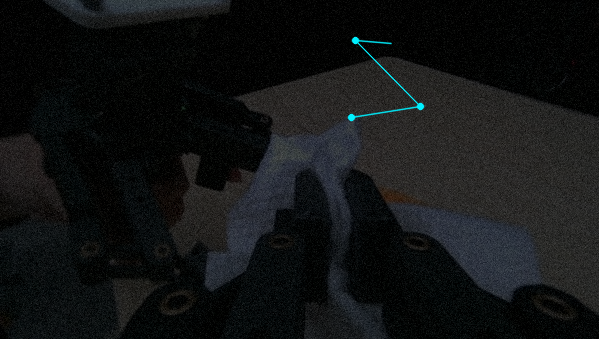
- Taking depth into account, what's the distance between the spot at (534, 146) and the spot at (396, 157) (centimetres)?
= 17.2
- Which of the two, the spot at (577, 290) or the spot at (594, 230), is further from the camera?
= spot at (594, 230)
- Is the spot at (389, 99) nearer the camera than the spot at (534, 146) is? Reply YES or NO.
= NO
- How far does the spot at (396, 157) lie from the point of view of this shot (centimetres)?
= 36.9
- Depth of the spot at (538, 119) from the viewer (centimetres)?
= 42.4
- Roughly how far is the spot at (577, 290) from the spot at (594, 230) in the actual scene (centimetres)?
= 7.7
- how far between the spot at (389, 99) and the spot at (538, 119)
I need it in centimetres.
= 20.7
